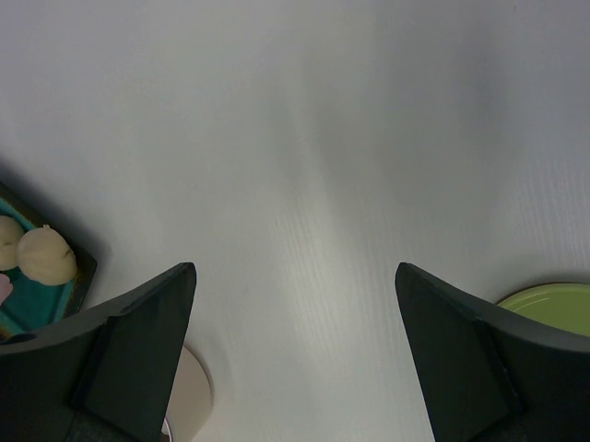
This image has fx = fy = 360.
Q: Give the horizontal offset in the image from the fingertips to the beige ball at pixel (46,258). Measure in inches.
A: 9.2 in to the left.
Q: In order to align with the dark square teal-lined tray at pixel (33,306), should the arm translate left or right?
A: Left.
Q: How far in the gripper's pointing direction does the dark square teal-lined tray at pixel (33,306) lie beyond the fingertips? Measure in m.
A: 0.111 m.
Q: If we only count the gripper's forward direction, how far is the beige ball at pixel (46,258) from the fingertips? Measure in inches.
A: 4.3 in.
